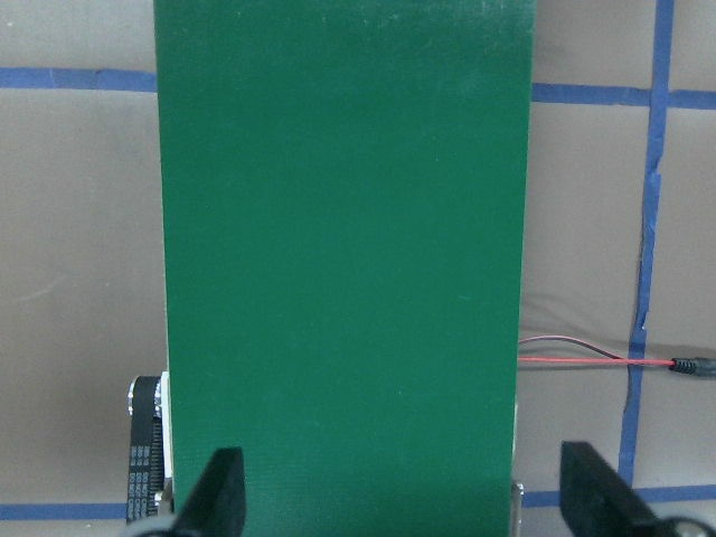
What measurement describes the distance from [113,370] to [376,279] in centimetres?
16.8

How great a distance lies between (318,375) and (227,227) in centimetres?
7.2

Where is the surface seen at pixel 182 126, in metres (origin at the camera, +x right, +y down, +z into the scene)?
(-0.070, -0.053, 0.200)

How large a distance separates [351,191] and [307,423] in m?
0.10

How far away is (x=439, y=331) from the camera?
21.8cm

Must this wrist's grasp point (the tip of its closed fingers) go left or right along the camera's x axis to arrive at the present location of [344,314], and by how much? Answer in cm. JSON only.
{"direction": "left", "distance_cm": 1.9}

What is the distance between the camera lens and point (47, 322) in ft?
0.91

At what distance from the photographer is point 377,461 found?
22.5cm

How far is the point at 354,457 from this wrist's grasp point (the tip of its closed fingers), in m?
0.07

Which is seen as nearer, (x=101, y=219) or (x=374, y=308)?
(x=374, y=308)

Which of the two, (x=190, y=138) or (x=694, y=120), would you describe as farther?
(x=694, y=120)

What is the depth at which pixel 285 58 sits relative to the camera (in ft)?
0.66

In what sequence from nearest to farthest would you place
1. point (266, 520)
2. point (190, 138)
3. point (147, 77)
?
point (190, 138), point (266, 520), point (147, 77)

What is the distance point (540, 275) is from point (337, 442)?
0.487ft

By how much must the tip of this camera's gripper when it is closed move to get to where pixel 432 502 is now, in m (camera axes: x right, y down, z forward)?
(0.019, 0.045, 0.069)

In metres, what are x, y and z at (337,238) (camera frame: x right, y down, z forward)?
(-0.011, -0.011, 0.210)

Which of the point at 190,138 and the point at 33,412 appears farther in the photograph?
the point at 33,412

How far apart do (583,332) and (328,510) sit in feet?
0.57

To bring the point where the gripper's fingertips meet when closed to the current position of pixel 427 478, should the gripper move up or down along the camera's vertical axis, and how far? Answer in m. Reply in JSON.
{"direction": "down", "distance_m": 0.034}

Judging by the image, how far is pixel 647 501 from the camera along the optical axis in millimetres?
314

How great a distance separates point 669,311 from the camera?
0.981 ft

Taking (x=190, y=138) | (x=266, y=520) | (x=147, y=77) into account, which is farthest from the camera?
(x=147, y=77)

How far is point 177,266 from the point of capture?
0.21 metres

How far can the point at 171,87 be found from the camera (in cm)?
19.7

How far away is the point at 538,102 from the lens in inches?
10.98

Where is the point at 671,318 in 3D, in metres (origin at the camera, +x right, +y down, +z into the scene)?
(0.178, 0.031, 0.300)

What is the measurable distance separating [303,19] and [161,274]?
0.15m
